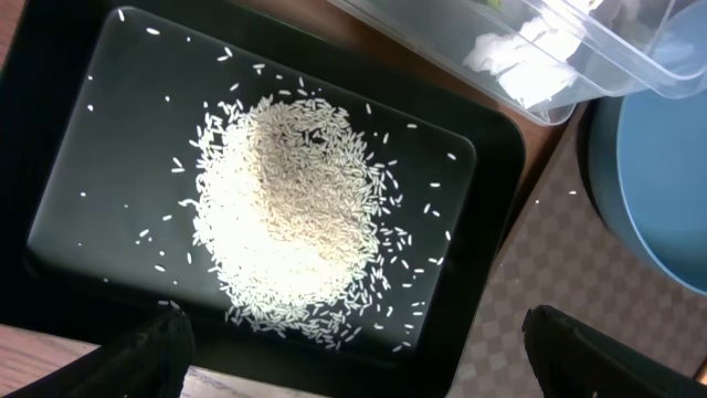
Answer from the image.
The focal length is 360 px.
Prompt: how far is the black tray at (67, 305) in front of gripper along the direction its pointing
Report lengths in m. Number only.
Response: 0.082

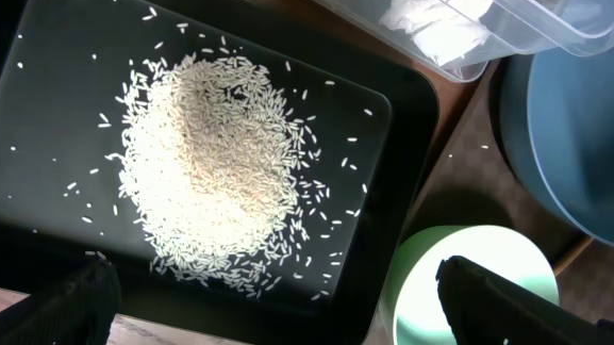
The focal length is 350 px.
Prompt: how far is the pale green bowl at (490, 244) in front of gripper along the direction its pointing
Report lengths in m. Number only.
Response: 0.116

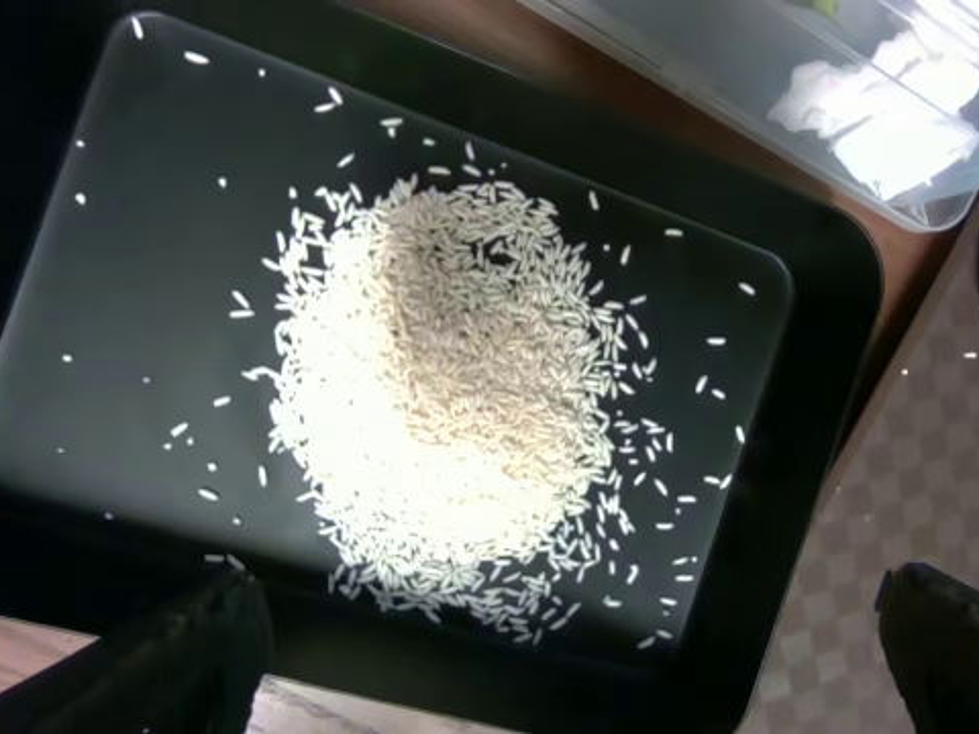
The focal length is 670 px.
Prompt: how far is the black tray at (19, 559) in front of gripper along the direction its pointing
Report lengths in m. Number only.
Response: 0.082

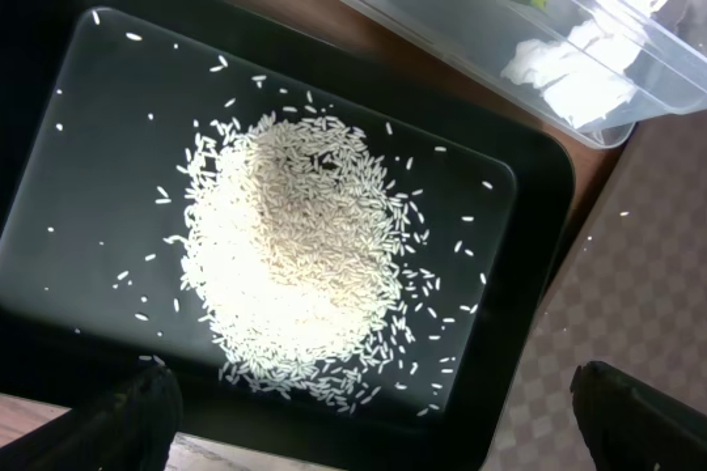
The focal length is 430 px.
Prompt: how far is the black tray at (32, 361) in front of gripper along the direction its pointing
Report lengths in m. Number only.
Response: 0.082

